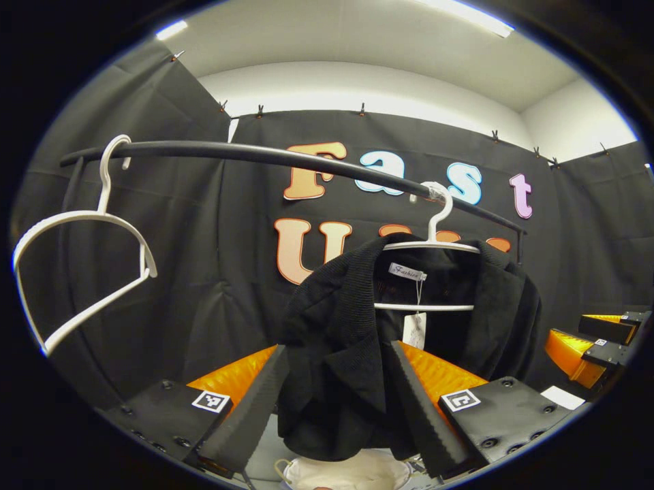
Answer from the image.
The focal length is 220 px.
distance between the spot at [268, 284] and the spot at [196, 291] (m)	0.348
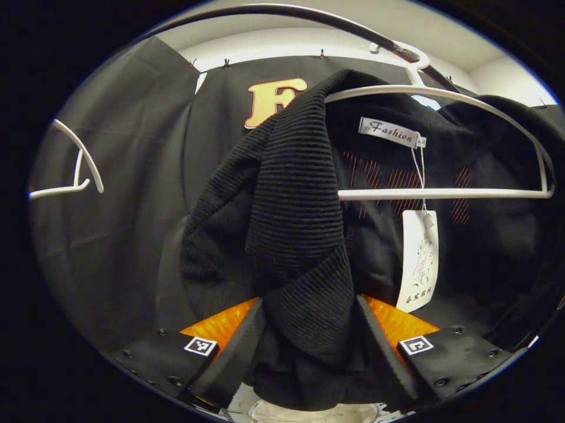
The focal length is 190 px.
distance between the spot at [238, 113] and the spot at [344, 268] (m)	0.984
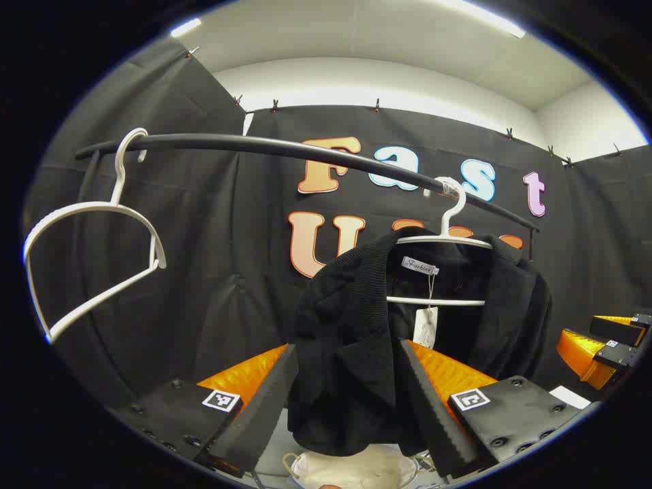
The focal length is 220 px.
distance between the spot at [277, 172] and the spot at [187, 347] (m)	1.039
